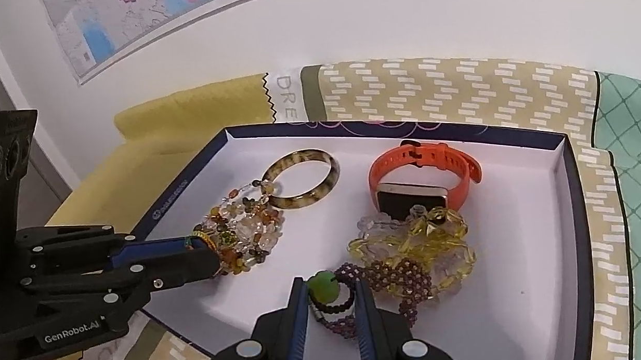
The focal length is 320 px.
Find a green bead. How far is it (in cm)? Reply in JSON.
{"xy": [325, 289], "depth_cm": 12.6}
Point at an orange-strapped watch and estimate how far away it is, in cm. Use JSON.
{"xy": [394, 200], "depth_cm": 18.3}
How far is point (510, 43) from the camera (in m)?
0.22
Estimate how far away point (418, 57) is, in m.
0.27
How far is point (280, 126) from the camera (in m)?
0.27
